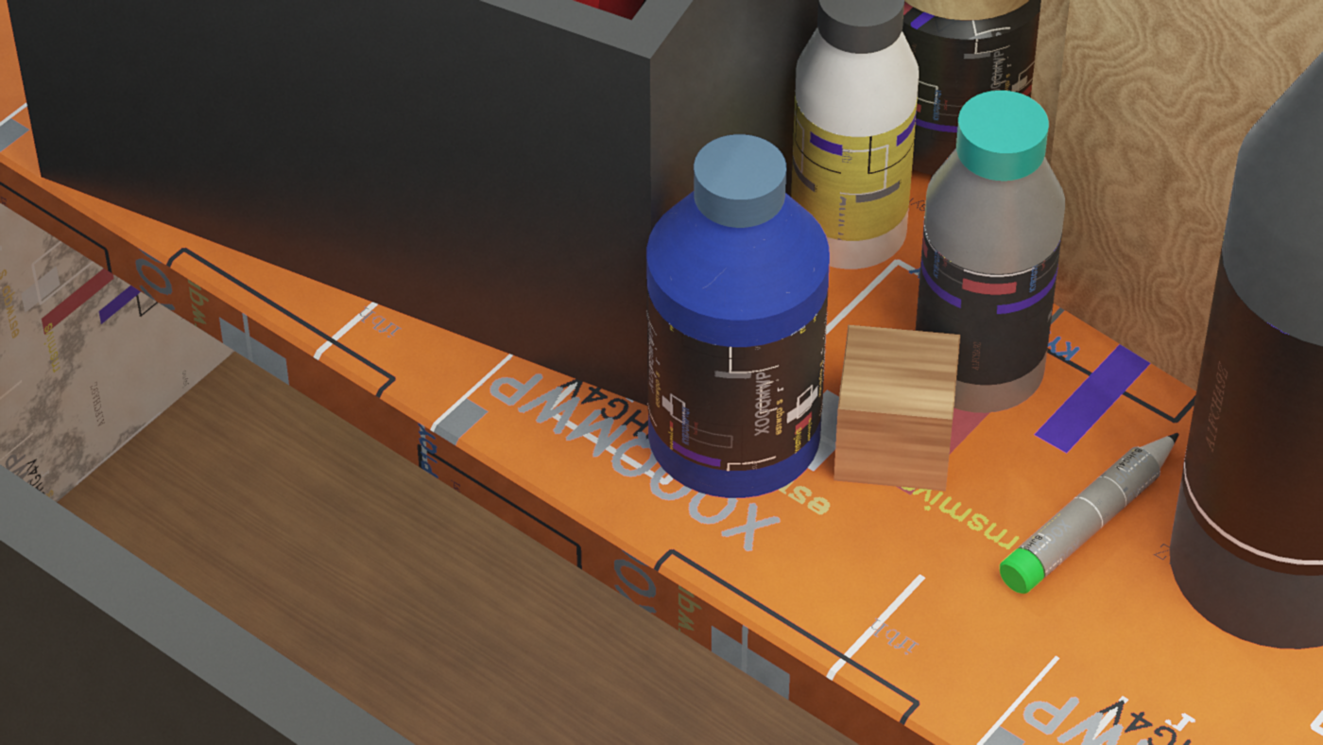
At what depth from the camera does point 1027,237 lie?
3.787 ft

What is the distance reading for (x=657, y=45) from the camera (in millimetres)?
1096

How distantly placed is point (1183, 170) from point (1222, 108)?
0.038m

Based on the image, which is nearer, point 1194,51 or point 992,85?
point 1194,51

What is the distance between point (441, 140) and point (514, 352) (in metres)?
0.099

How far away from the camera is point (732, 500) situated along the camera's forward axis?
1190mm

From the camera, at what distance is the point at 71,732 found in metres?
1.042

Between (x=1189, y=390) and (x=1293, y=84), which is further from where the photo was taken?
(x=1189, y=390)

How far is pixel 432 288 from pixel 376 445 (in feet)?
3.587

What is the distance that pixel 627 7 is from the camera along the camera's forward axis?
52.68 inches

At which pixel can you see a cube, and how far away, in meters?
(896, 407), 1.167 meters

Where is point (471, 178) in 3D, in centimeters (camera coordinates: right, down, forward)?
(-6.6, -6.7, 117.6)

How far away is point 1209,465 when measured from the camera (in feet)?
3.639

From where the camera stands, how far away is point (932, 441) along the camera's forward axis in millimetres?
1174

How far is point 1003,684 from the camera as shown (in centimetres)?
113.8

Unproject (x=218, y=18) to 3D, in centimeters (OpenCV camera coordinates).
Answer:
(-15.3, -12.2, 118.0)

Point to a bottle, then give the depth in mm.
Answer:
(993, 251), 1155 mm

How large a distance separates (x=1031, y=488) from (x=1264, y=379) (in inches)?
5.97

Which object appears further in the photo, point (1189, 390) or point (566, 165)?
point (1189, 390)
